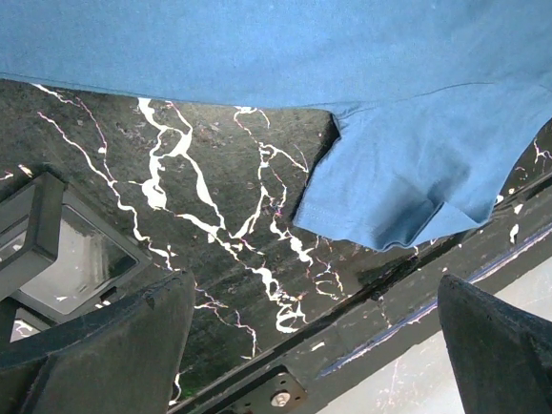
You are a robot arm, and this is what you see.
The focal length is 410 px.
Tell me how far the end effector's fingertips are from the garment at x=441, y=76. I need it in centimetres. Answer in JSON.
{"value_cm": 19.2}
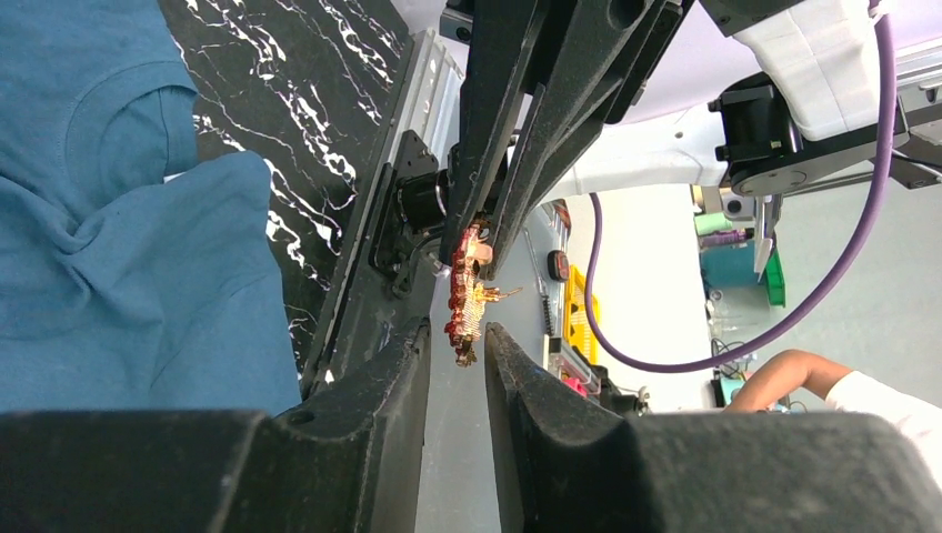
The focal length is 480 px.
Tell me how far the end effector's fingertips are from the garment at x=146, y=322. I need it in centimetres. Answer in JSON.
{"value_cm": 21.8}
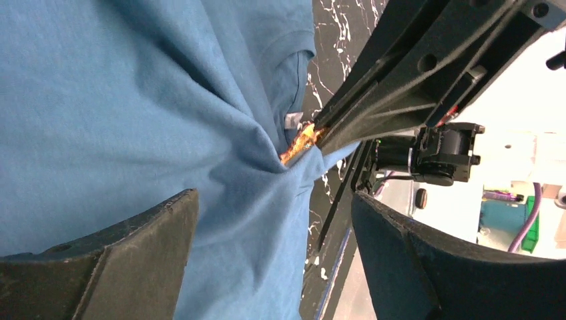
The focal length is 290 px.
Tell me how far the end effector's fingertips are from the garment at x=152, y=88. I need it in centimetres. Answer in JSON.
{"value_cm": 8.9}
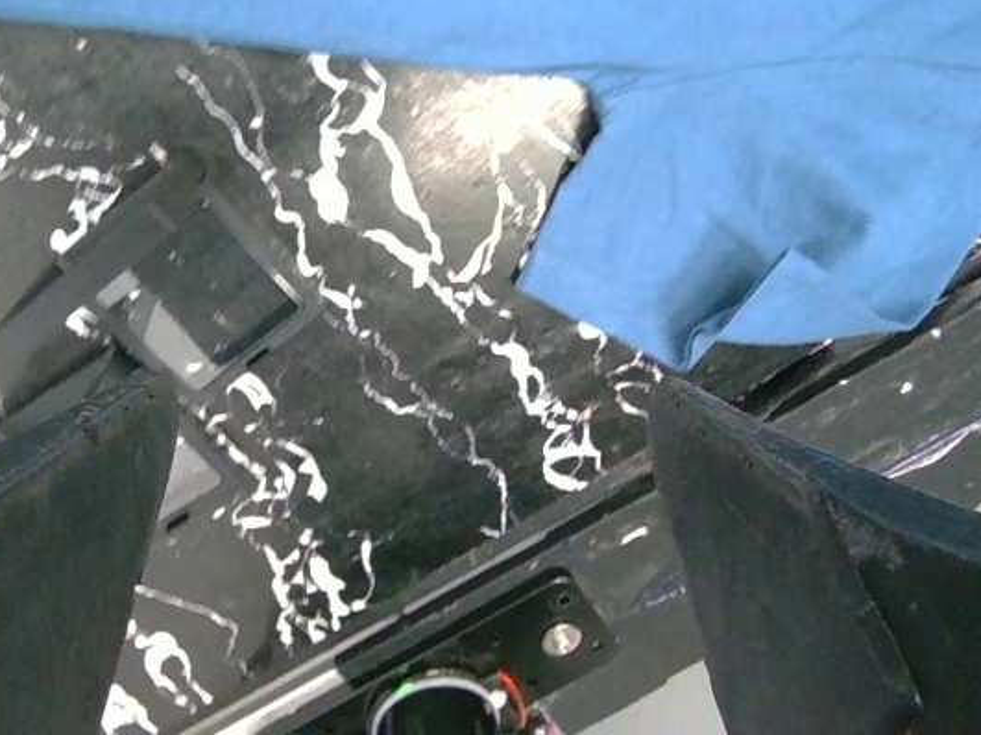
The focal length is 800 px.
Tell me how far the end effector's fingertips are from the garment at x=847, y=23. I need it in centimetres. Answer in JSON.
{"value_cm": 24.7}
